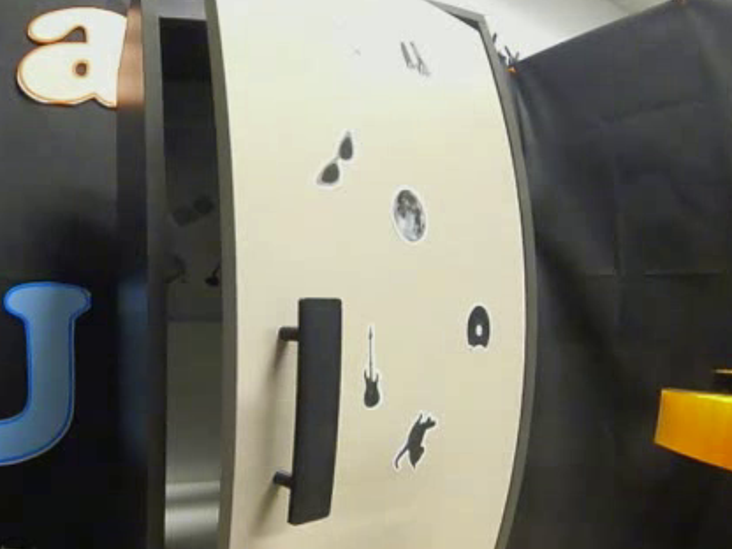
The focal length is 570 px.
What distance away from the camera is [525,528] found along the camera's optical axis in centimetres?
114.2

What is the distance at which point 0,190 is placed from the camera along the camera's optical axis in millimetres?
677

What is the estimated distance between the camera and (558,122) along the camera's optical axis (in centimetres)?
134.0

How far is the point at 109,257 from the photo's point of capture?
760mm

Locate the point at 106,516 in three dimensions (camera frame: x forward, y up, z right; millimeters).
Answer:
(708, -420, -361)

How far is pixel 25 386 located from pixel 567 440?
1.134m

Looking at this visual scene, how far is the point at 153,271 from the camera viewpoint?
390mm

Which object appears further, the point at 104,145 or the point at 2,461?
the point at 104,145

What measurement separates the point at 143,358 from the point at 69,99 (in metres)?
0.597

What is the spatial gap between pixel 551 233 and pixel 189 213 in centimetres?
88.2

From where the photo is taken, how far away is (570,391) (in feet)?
4.019

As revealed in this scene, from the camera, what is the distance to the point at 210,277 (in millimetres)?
727

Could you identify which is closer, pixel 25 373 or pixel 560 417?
pixel 25 373

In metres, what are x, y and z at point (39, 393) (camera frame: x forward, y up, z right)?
(0.678, -0.194, -0.452)

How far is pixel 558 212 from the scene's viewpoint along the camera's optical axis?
1.293 m

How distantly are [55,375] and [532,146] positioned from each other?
1.194 meters

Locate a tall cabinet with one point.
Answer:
(164, 384)

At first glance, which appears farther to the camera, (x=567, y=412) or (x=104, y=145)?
(x=567, y=412)
